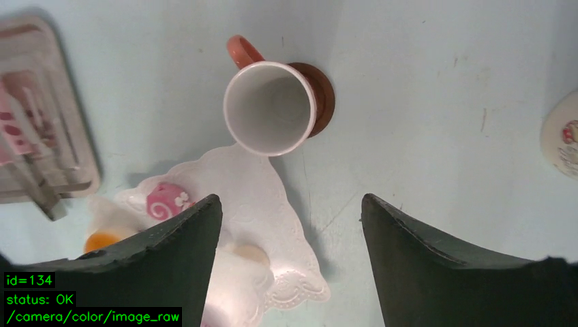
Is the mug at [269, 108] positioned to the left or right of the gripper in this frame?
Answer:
left
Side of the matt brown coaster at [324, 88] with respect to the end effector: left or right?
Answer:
right
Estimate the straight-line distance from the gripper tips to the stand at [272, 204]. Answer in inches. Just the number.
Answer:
9.6
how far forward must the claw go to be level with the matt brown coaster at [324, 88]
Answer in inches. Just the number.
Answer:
7.9
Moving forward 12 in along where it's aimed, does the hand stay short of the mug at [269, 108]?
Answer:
No
